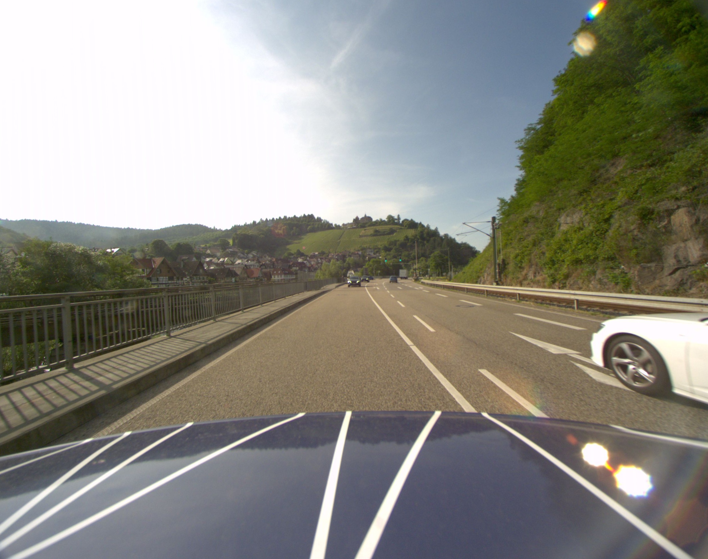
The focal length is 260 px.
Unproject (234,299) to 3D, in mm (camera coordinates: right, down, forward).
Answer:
(-4671, 809, 10202)

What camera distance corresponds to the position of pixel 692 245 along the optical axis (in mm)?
12092

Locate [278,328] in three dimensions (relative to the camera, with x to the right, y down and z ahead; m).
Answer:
(-2.49, 1.64, 8.66)

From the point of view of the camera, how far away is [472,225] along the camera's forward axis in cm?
2919

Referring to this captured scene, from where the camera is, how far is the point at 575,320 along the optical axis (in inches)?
329

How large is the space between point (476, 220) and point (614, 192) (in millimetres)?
12323

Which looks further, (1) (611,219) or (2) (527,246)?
(2) (527,246)

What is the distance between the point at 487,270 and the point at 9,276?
6160 centimetres

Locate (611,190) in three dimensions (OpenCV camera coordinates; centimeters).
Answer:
(1671, -575, 1758)

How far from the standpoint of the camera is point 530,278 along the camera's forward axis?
2269 centimetres

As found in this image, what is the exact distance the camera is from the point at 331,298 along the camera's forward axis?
65.8ft

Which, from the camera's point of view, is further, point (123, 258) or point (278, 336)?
point (123, 258)

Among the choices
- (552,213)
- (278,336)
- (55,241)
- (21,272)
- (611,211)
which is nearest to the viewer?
(278,336)

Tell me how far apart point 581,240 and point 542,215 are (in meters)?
7.29

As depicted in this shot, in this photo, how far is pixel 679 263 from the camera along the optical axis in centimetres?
1259

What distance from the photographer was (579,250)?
1848cm

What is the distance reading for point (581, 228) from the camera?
743 inches

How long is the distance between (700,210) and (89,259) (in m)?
61.1

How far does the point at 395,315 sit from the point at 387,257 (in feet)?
220

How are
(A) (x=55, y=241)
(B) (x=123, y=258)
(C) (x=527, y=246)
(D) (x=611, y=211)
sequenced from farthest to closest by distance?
(B) (x=123, y=258) > (A) (x=55, y=241) > (C) (x=527, y=246) > (D) (x=611, y=211)

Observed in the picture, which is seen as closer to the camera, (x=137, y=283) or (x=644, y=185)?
(x=644, y=185)

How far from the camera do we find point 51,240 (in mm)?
39913

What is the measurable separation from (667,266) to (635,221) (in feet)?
8.84
